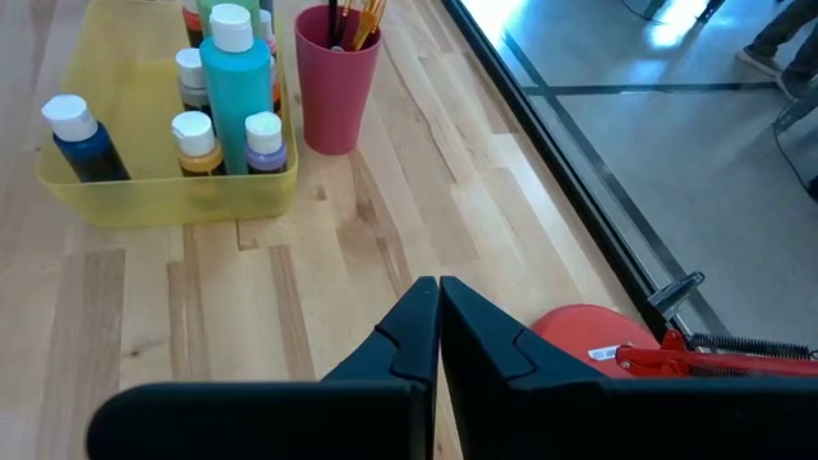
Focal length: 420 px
(1) Let's figure out how wide the white cap at (67, 113) is.
Solution: 2.6cm
(2) Can you tell me whether the blue bottle at (234, 51) or the magenta cup at (336, 72) is closer to the camera?
Solution: the blue bottle
(3) How far does the white cap at (67, 113) lie from the point of view of this shot?
Solution: 28.6cm
(4) Let me know the depth of the yellow tray at (120, 76).
Solution: 45.1cm
